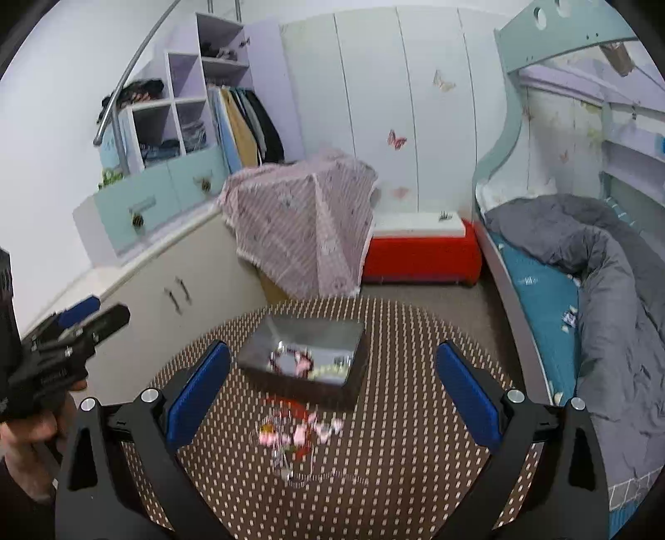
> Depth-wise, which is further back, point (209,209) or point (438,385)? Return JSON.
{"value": "point (209,209)"}
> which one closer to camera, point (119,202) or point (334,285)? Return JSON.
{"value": "point (119,202)"}
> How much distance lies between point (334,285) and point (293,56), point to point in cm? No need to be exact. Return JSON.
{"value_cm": 150}
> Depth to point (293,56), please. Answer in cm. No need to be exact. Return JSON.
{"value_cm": 123}
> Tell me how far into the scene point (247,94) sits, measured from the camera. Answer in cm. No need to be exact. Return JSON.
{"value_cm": 121}
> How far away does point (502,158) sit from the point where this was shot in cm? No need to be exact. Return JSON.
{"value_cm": 123}
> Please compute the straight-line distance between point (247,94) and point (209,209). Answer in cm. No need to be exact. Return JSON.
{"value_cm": 79}
